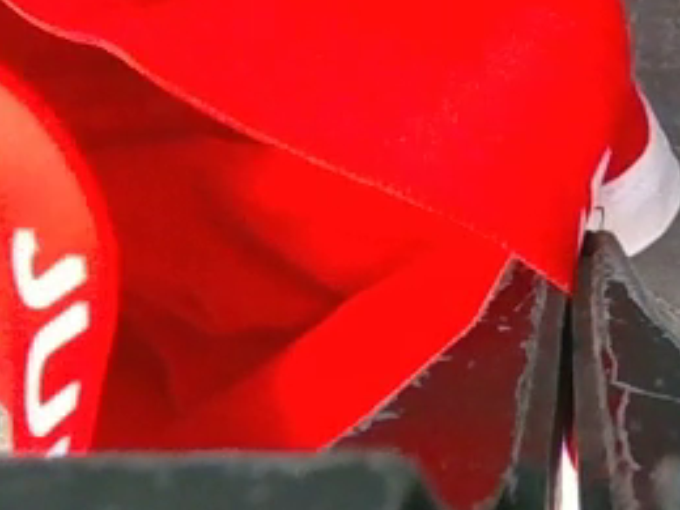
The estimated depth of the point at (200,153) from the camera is 227 millimeters.
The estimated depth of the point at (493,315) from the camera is 112 millimeters.
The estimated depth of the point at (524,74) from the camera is 138 millimeters.
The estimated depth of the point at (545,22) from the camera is 144 millimeters.
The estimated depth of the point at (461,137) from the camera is 132 millimeters.
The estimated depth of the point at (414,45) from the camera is 149 millimeters.
